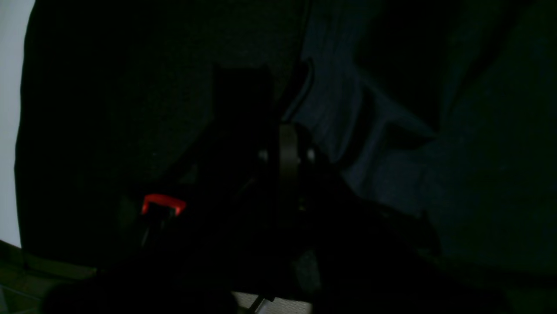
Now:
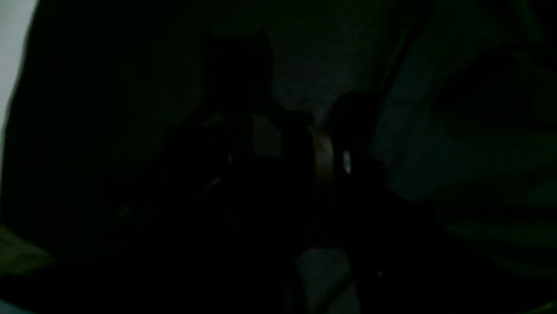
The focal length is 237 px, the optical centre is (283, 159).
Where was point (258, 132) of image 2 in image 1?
[208, 116]
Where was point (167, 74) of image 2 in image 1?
[128, 90]
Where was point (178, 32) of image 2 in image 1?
[128, 54]
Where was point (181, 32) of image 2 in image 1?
[130, 54]
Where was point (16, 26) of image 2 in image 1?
[9, 87]
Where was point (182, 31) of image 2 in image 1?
[130, 52]
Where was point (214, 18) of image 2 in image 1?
[152, 35]
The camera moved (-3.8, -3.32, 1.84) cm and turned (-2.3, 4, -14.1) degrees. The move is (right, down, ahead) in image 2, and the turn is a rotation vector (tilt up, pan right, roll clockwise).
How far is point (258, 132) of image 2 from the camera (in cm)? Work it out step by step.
In image 1: (208, 116)
Lens distortion: small
Corrected for the turn = (208, 116) rotated by (2.3, -4, 14.1) degrees = (203, 85)
Parallax in x = 203 − 258 = -55 px
Pixels from centre = 203 − 283 = -80 px
Depth = (focal length × move right − pixels from centre × move ahead) / parallax = (237 × (-3.8) − (-80) × 1.84) / (-55) = (-900.6 − (-147.2)) / (-55) = -753.4 / (-55) = 13.7 cm
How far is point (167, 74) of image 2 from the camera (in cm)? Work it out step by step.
In image 1: (128, 90)
Lens distortion: small
Corrected for the turn = (128, 90) rotated by (2.3, -4, 14.1) degrees = (125, 36)
Parallax in x = 125 − 167 = -42 px
Pixels from centre = 125 − 283 = -158 px
Depth = (focal length × move right − pixels from centre × move ahead) / parallax = (237 × (-3.8) − (-158) × 1.84) / (-42) = (-900.6 − (-290.72)) / (-42) = -609.88 / (-42) = 14.5 cm
